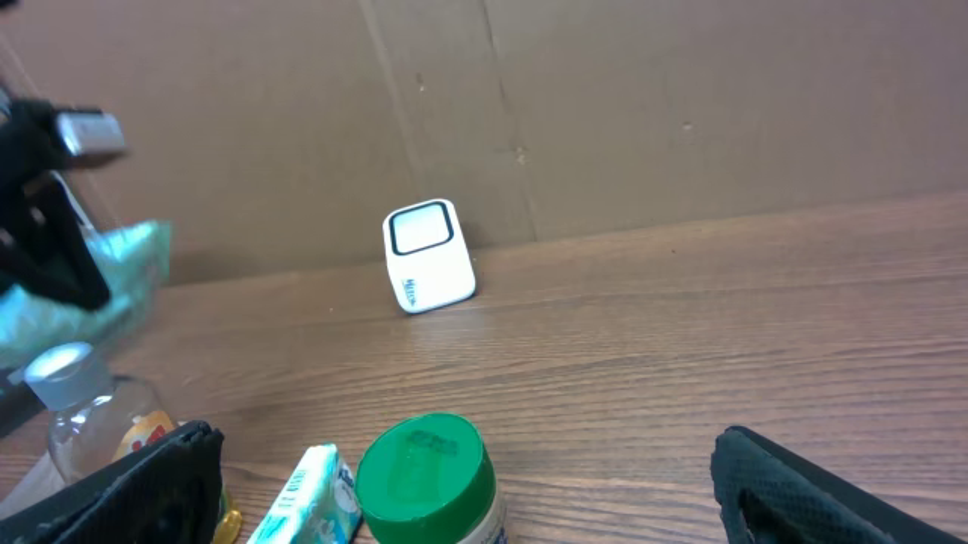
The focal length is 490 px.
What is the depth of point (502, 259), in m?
0.633
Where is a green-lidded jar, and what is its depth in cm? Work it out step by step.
Position in the image: (428, 493)
Edges: (357, 478), (495, 478)
Size in pixels = 495 - 357 = 138 px
Actual size ~ 6.6 cm
Distance = focal length * actual size / size in pixels = 490 * 6.6 / 138 = 23.4 cm
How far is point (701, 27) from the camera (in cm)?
49.1
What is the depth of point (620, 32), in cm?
51.2
